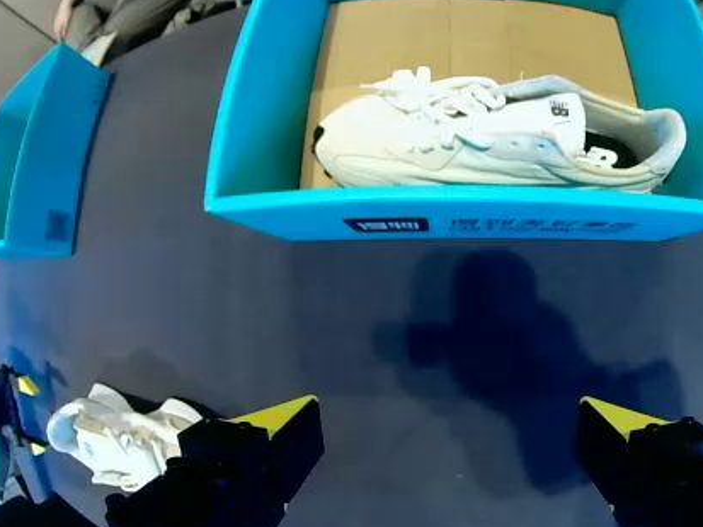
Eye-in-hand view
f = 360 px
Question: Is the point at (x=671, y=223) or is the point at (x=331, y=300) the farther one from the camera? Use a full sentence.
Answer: Comparing how far the point at (x=671, y=223) and the point at (x=331, y=300) are from the camera, the farther is the point at (x=331, y=300).

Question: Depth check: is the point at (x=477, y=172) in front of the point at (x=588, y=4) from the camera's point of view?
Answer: yep

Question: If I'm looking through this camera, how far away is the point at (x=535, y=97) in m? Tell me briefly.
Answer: The point at (x=535, y=97) is at a depth of 0.207 m.

